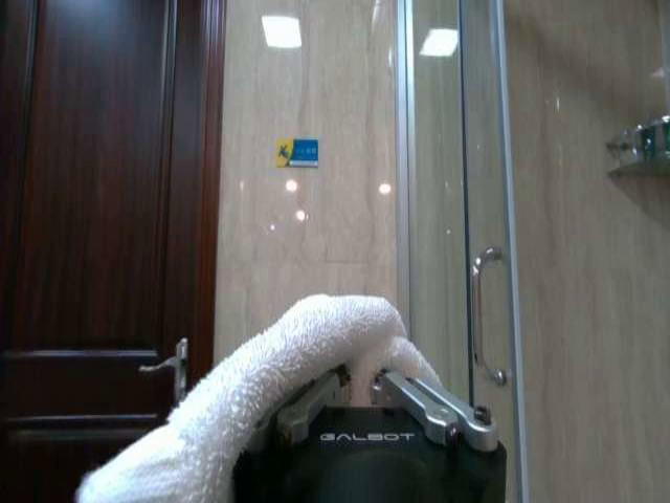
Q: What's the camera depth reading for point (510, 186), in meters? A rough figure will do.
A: 0.49
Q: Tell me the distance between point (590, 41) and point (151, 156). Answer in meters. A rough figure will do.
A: 1.34
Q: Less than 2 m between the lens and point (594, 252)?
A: yes
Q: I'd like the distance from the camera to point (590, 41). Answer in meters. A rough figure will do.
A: 1.00
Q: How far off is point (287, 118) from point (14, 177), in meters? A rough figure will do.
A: 0.83
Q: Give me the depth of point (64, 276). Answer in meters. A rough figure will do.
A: 0.98
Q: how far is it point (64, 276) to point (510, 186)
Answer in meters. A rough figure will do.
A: 1.17
